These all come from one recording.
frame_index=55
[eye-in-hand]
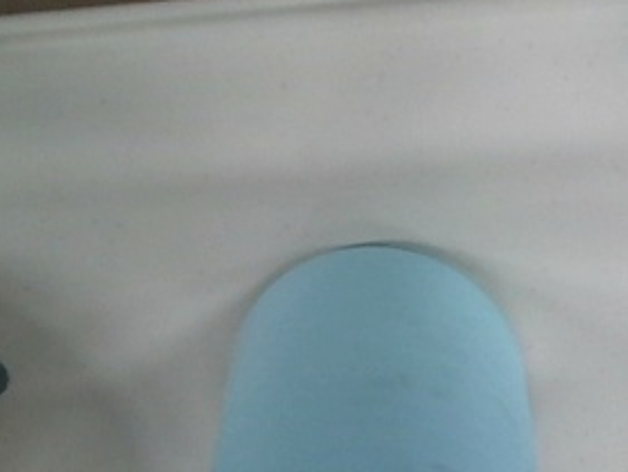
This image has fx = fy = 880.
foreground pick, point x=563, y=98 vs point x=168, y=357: point x=563, y=98
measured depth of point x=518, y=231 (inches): 7.4
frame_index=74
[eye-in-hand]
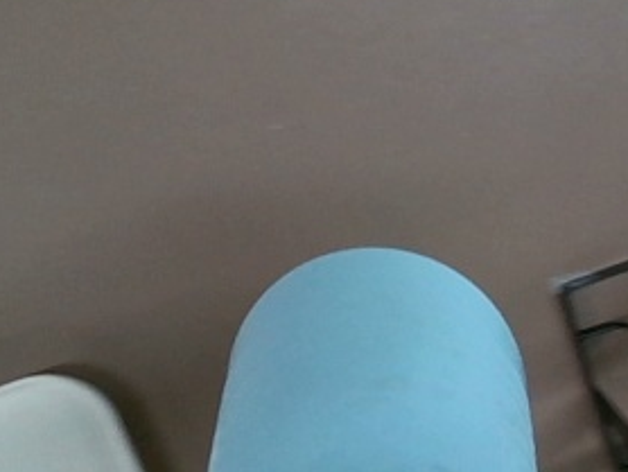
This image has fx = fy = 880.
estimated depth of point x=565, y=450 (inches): 17.7
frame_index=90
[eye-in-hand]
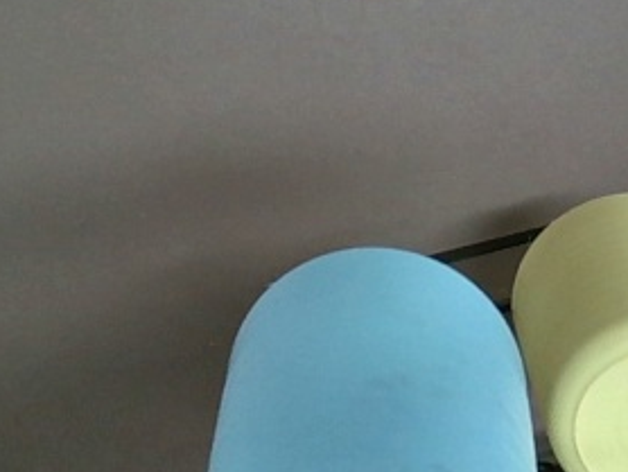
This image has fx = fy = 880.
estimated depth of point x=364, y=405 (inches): 5.6
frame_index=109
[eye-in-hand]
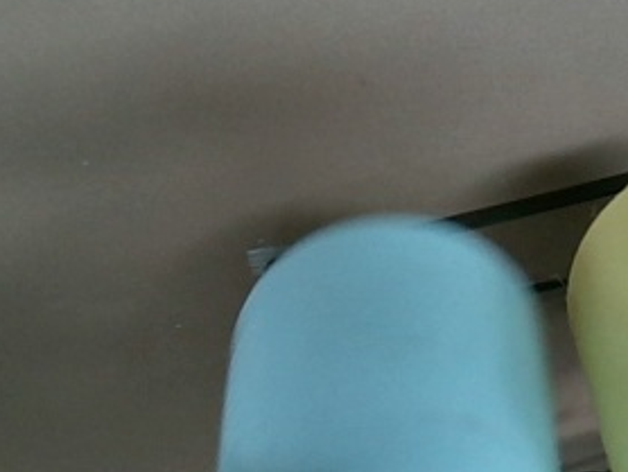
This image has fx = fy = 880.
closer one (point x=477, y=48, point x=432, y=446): point x=432, y=446
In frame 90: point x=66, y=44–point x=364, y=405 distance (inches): 9.6
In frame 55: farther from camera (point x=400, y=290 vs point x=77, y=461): point x=77, y=461
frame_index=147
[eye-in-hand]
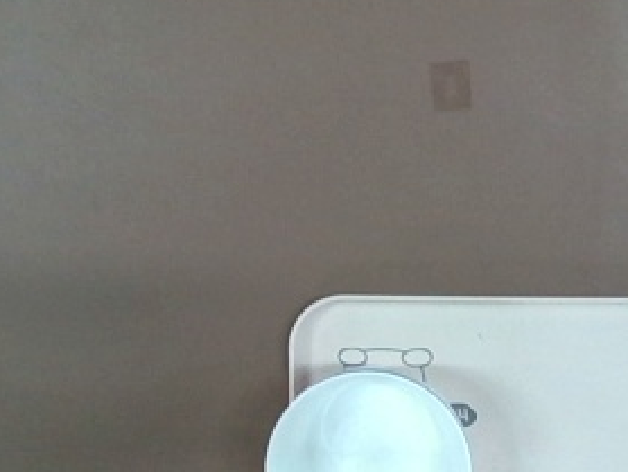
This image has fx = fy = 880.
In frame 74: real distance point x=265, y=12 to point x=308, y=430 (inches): 12.0
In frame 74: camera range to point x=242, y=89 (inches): 16.6
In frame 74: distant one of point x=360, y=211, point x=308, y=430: point x=360, y=211
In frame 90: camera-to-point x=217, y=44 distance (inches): 13.5
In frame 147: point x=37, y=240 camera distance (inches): 22.9
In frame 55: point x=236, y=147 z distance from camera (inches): 7.3
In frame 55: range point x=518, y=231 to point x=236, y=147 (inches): 2.5
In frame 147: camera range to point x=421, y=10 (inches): 21.0
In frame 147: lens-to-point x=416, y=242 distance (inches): 21.4
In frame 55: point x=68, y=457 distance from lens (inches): 8.5
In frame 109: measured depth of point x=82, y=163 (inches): 11.0
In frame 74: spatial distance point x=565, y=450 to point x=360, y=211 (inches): 6.6
